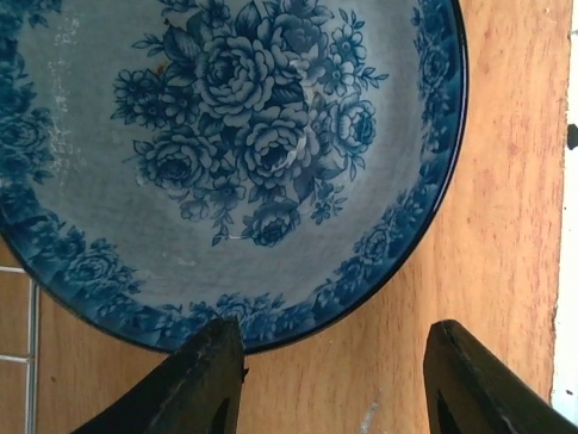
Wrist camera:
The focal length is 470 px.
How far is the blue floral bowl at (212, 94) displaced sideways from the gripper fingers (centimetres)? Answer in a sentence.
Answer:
To line the gripper up with the blue floral bowl, it needs to move 3.9 cm left.
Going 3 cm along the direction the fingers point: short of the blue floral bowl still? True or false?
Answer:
true
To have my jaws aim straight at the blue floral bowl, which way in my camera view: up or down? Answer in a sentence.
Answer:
The gripper, to aim squarely at the blue floral bowl, must move in the image up.
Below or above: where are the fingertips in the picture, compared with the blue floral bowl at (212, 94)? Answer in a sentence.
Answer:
The fingertips appear below the blue floral bowl at (212, 94) in the picture.
